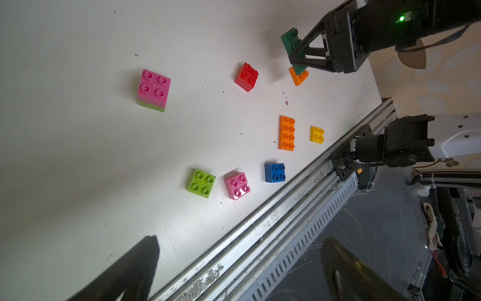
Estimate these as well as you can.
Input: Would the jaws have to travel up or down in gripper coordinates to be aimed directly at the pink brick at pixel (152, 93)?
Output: Up.
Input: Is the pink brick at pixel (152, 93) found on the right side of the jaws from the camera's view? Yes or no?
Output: No.
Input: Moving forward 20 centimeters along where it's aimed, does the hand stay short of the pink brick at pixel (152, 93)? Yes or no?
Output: No.
